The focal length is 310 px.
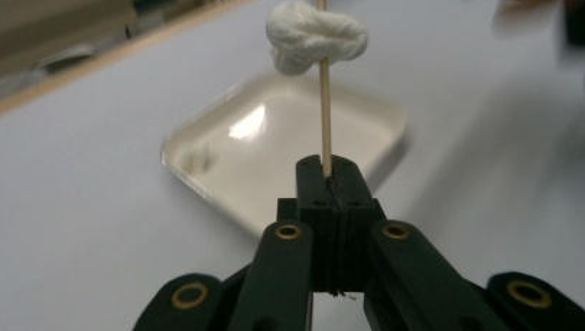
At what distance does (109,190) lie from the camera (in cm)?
24.3

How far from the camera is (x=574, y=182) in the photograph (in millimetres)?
199

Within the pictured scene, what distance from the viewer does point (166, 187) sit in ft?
0.783

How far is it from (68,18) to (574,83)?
1.452m

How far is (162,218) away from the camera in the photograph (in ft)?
0.716

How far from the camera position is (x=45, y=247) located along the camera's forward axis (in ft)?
0.697

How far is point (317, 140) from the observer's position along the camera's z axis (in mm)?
253

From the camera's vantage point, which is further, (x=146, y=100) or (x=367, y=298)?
(x=146, y=100)

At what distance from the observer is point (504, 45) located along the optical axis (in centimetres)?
32.1

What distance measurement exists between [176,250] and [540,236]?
21.7 centimetres

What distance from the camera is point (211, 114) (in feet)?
0.893

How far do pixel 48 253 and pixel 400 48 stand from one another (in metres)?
0.364

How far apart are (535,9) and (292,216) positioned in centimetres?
14.1

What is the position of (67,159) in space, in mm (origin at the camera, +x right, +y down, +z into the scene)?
(-200, -5, 276)

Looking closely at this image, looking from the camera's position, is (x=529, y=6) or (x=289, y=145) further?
(x=289, y=145)

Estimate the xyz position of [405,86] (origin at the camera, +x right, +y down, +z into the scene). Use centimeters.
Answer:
(10.5, -7.4, 29.2)

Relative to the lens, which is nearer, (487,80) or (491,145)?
(491,145)

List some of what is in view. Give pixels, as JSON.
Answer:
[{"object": "thin wooden skewer", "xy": [325, 113]}]
